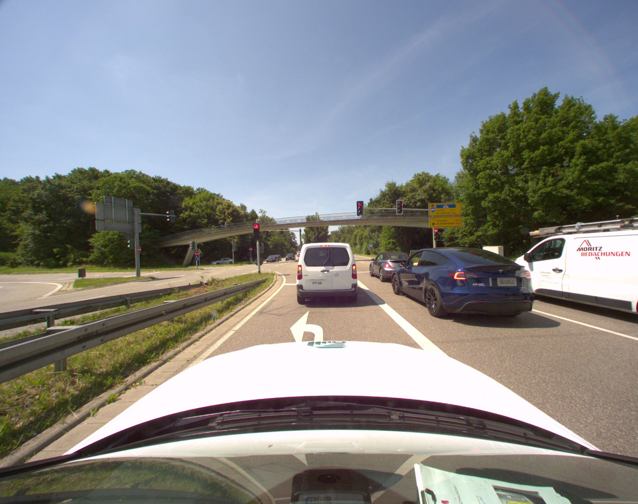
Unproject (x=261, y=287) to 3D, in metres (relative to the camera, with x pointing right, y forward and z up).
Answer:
(-2.58, 9.88, -1.50)

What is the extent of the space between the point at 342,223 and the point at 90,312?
1309 inches

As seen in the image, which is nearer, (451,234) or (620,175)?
(620,175)

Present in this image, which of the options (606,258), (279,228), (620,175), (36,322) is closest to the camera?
(36,322)

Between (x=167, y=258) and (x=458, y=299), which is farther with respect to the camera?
(x=167, y=258)

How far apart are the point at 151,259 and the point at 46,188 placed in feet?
79.5

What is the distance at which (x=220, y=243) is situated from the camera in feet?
177

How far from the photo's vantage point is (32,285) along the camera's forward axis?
20.5 m

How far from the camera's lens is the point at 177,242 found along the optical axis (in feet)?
155

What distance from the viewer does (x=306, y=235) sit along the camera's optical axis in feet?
160

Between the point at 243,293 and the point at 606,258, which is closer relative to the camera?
the point at 606,258

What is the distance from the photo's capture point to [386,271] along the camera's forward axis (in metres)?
11.3

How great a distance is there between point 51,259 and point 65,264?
7.21 ft

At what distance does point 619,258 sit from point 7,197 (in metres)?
91.5

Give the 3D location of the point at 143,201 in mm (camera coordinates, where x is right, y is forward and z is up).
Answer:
(-37186, 49294, 10085)

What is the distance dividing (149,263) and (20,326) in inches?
1877

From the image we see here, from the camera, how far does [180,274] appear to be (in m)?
24.0

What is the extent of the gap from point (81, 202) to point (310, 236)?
48.0 metres

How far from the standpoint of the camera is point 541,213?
58.8 feet

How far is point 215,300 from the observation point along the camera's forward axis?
611 cm

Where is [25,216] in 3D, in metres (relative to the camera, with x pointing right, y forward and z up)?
(-56.31, 45.05, 6.38)

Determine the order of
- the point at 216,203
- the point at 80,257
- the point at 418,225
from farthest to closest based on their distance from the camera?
the point at 216,203 → the point at 80,257 → the point at 418,225

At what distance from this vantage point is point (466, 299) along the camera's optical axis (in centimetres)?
474
